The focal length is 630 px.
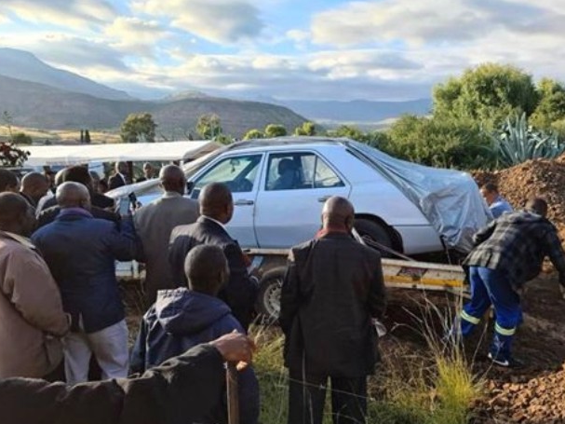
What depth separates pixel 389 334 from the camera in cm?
634

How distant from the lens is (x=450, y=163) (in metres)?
18.3

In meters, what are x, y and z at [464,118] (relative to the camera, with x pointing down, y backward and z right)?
(-3.48, -23.82, 6.82)

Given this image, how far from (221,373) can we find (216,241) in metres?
1.80

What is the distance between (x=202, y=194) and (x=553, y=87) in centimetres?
3364

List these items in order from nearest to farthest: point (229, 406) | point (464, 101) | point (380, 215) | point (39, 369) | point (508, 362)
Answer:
point (229, 406), point (39, 369), point (508, 362), point (380, 215), point (464, 101)

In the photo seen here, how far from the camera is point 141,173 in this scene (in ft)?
78.0

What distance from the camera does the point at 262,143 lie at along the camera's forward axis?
7.59 metres

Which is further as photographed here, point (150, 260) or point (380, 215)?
point (380, 215)

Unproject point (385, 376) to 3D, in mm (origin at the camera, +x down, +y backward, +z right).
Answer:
(1396, -5359, 875)

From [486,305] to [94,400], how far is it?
4780 millimetres

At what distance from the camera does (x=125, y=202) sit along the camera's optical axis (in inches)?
283

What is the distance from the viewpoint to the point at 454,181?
7307 mm

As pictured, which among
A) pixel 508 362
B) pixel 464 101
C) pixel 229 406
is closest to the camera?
pixel 229 406

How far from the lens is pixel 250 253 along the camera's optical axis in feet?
21.1

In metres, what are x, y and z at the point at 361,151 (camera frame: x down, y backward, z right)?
(-0.69, -7.29, 0.91)

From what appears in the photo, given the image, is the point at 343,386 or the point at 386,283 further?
the point at 386,283

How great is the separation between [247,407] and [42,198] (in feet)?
12.2

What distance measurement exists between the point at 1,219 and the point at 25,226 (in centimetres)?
17

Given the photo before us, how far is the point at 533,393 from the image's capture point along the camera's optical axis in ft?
15.9

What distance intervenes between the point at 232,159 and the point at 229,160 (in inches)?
1.4

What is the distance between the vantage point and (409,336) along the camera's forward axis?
6.40 m

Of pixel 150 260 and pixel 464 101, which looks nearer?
pixel 150 260
